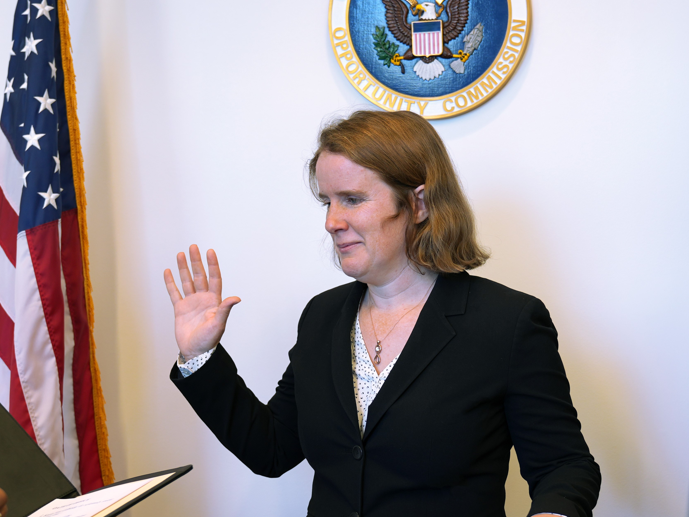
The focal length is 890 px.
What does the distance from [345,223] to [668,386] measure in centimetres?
116

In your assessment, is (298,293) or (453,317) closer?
(453,317)

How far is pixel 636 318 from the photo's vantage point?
2.51 metres

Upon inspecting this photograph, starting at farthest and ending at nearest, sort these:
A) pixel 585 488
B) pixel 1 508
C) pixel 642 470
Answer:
1. pixel 642 470
2. pixel 585 488
3. pixel 1 508

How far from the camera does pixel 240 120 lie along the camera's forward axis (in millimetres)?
2726

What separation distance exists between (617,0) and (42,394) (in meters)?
1.92

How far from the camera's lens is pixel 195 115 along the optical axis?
108 inches

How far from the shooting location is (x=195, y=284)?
213 centimetres

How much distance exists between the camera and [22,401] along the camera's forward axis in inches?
93.2

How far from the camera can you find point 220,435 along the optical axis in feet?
6.80

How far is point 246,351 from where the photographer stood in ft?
8.91

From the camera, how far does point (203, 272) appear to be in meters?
2.13

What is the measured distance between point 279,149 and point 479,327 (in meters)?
1.10

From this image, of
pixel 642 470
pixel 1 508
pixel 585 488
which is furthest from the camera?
pixel 642 470

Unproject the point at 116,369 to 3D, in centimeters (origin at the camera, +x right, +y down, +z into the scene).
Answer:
(-72, 35, 279)

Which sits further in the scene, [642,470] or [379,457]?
[642,470]

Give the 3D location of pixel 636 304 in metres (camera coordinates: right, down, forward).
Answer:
(0.82, 0.13, 2.51)

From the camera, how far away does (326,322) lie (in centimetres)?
205

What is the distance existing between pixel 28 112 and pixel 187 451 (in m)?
1.12

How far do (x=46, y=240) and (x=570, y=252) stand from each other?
1.47 metres

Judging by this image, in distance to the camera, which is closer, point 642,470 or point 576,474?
point 576,474

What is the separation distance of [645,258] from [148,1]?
1.67m

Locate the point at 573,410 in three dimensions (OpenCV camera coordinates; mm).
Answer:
(469, 310, 1807)
